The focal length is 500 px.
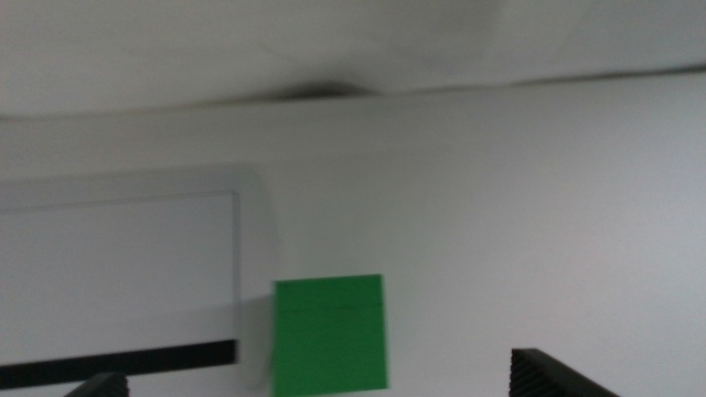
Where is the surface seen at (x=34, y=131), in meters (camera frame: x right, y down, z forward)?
(-0.191, -0.041, 0.302)

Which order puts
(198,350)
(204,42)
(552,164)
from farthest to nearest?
(552,164) > (198,350) > (204,42)

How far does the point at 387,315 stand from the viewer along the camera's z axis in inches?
11.15

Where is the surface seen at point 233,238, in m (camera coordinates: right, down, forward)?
(-0.070, 0.023, 0.292)

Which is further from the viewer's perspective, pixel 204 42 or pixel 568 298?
pixel 568 298

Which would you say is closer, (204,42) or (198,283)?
(204,42)

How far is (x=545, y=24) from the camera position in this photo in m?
0.250

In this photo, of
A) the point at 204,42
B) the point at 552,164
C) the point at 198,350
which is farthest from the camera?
the point at 552,164

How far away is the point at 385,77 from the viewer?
29.5 cm

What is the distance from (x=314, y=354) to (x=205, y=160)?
13.9cm

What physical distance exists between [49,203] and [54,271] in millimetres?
42

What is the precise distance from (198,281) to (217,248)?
0.071ft

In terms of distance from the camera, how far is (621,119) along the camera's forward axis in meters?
0.310

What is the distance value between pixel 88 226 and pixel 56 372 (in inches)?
3.22

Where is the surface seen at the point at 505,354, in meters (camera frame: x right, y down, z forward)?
(0.085, 0.087, 0.279)

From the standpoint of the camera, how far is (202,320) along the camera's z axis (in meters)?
0.281

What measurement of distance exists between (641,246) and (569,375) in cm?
22.8

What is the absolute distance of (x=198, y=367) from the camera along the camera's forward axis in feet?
0.908

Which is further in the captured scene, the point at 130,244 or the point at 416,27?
the point at 130,244

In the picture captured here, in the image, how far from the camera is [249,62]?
0.860 ft

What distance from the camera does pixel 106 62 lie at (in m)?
0.247

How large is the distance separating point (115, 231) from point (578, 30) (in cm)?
27.9

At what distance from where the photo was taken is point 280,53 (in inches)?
10.06
